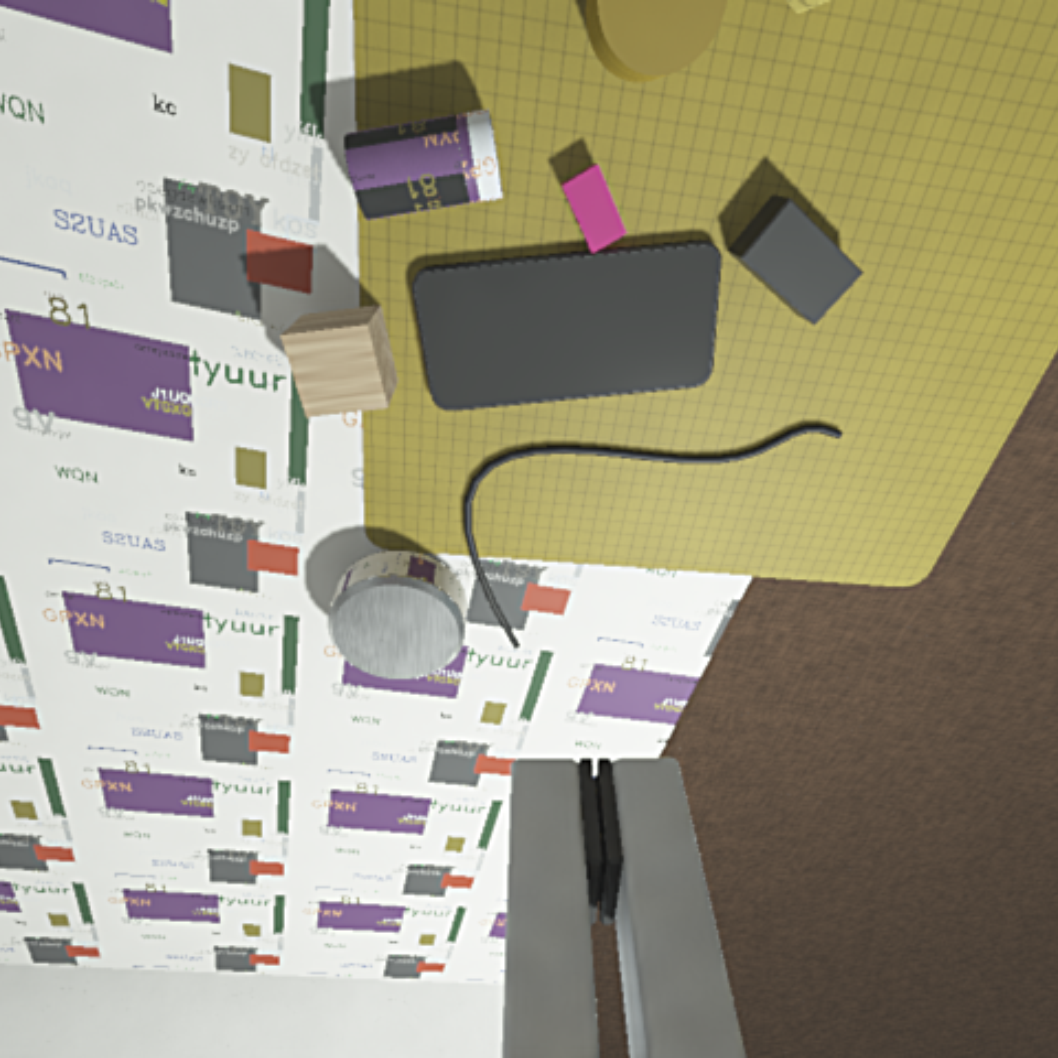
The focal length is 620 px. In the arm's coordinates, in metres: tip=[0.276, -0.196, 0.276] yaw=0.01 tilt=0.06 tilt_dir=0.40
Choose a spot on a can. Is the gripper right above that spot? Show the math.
Can: at (397, 616)
Where the gripper would land: (524, 352)
Error right in the image: about -0.080 m
Error up in the image: about -0.151 m
Image right, in the arm's axes = (cos(yaw), sin(yaw)) = (cos(0.01), sin(0.01)) = (1.000, 0.010)
Image up, in the arm's axes = (-sin(yaw), cos(yaw)) = (-0.010, 1.000)
Move = error right * image right + error up * image up = -0.080 * (1.000, 0.010) + (-0.151) * (-0.010, 1.000) = (-0.078, -0.152) m
New position = tip + move = (0.276, -0.196) + (-0.078, -0.152) = (0.198, -0.348) m
Distance to move = sqrt((-0.078)^2 + (-0.152)^2) = 0.171 m
Lined up (within 0.02 m)? 0.171 >= 0.02, so no
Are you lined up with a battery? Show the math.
Battery: at (424, 164)
Where the gripper would land: (524, 352)
Error right in the image: about -0.041 m
Error up in the image: about 0.084 m
Image right, in the arm's axes = (cos(yaw), sin(yaw)) = (cos(0.01), sin(0.01)) = (1.000, 0.010)
Image up, in the arm's axes = (-sin(yaw), cos(yaw)) = (-0.010, 1.000)
Move = error right * image right + error up * image up = -0.041 * (1.000, 0.010) + 0.084 * (-0.010, 1.000) = (-0.042, 0.084) m
New position = tip + move = (0.276, -0.196) + (-0.042, 0.084) = (0.234, -0.112) m
Distance to move = sqrt((-0.042)^2 + 0.084^2) = 0.094 m
Lined up (within 0.02 m)? 0.094 >= 0.02, so no
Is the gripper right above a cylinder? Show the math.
Cylinder: at (651, 34)
Where the gripper would land: (524, 352)
Error right in the image: about 0.048 m
Error up in the image: about 0.127 m
Image right, in the arm's axes = (cos(yaw), sin(yaw)) = (cos(0.01), sin(0.01)) = (1.000, 0.010)
Image up, in the arm's axes = (-sin(yaw), cos(yaw)) = (-0.010, 1.000)
Move = error right * image right + error up * image up = 0.048 * (1.000, 0.010) + 0.127 * (-0.010, 1.000) = (0.047, 0.127) m
New position = tip + move = (0.276, -0.196) + (0.047, 0.127) = (0.323, -0.069) m
Distance to move = sqrt(0.047^2 + 0.127^2) = 0.135 m
Lined up (within 0.02 m)? 0.135 >= 0.02, so no
